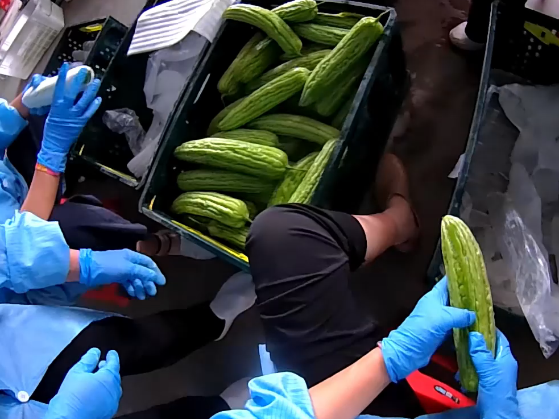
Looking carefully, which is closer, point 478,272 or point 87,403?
point 87,403

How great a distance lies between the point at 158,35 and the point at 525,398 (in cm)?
116.2

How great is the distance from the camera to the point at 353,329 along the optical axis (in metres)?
0.437

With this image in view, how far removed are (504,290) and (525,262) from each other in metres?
0.175

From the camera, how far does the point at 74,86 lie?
537 mm

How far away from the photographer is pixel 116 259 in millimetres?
533

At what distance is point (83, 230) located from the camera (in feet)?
2.061

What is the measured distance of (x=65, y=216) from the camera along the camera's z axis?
59.5 cm

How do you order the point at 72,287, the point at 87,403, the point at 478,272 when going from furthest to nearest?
the point at 72,287, the point at 478,272, the point at 87,403

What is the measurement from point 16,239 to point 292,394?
1.500 feet

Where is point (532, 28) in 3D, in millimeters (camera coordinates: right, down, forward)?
(519, -402, 521)

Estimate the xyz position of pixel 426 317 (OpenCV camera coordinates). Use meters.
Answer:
(0.181, 0.129, 0.390)

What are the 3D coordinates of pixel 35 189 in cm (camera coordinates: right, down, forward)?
(-46.7, -5.4, 55.6)

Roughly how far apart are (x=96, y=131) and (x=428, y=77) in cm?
101.8

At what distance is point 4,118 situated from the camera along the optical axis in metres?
0.696

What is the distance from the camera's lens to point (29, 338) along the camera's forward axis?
45.5cm

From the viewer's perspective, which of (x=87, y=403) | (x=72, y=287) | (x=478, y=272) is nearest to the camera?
(x=87, y=403)

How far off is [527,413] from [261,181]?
65.3 centimetres

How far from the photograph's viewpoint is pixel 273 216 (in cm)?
46.2

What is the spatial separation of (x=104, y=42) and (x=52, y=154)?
774mm

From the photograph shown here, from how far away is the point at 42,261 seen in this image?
450 millimetres
